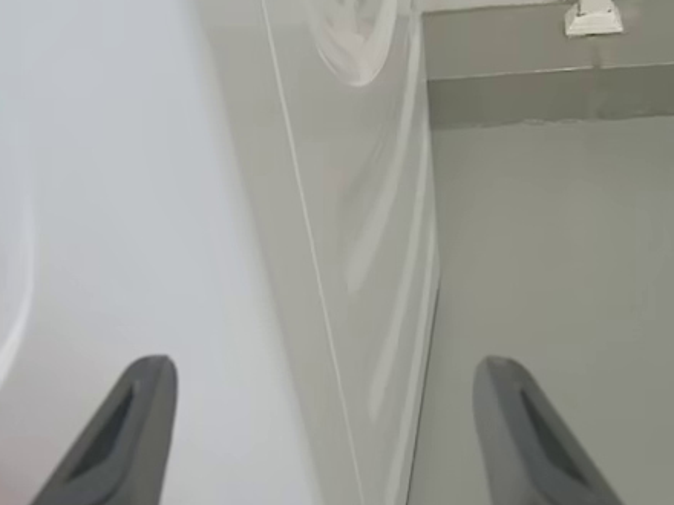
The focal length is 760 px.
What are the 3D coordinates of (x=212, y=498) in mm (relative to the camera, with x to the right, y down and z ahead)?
(-52, 103, 312)

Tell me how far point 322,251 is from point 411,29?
280 millimetres

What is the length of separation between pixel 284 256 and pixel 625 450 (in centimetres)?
39.1

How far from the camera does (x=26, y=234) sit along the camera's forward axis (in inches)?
9.82

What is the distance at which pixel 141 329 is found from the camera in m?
0.26

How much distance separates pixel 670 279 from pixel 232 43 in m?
0.58

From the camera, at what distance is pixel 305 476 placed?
0.949 ft

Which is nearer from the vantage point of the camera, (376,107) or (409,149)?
(376,107)

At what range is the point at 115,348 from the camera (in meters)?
0.27

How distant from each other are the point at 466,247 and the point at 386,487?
360mm

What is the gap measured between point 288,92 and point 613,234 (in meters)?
0.56

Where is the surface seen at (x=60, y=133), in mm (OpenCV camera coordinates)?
(-80, -34, 215)

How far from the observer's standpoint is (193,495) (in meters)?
0.31

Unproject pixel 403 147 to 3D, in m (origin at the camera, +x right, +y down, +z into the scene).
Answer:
(0.044, -0.068, 0.495)

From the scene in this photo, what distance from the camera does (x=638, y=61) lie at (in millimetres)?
855

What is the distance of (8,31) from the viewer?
0.20m

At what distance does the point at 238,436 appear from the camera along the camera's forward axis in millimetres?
284

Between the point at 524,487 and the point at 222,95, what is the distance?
0.15m

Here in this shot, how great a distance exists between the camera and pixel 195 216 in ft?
0.73
